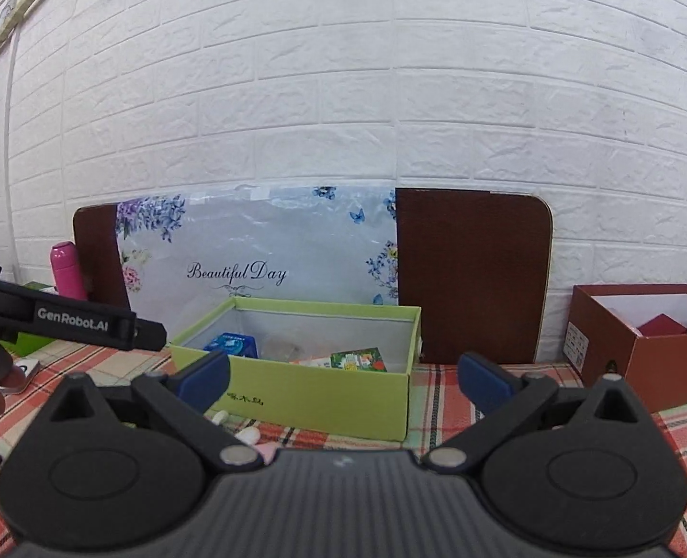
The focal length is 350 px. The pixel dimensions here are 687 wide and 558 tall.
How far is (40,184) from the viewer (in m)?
0.602

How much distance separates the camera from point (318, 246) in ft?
1.587

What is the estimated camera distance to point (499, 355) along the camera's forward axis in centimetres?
47.5

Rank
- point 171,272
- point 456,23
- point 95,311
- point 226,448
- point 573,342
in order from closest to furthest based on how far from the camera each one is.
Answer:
point 226,448, point 95,311, point 456,23, point 573,342, point 171,272

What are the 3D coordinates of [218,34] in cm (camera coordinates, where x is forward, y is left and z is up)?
(44.1, 19.9, 38.5)

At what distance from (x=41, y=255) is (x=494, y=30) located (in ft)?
3.475

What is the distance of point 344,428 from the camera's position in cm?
35.5

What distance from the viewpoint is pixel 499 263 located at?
44.3 cm

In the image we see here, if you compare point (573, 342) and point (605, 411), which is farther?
point (573, 342)

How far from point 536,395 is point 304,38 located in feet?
1.711

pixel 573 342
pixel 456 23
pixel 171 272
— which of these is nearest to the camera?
pixel 456 23

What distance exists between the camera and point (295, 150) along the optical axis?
1.565 ft

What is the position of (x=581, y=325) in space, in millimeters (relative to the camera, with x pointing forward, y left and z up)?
(404, -325, -67)

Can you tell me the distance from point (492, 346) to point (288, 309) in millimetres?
299

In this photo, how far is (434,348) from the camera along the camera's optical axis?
49.3 cm

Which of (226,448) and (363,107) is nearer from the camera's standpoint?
(226,448)

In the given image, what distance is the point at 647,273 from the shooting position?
16.39 inches

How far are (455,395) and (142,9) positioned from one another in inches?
32.54

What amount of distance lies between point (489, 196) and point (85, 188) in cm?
73.5

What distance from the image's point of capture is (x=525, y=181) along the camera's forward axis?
0.427 m

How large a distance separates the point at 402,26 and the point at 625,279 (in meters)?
0.504

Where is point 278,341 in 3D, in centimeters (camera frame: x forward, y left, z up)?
(52.3, 9.7, -9.5)

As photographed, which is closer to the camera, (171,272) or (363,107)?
(363,107)
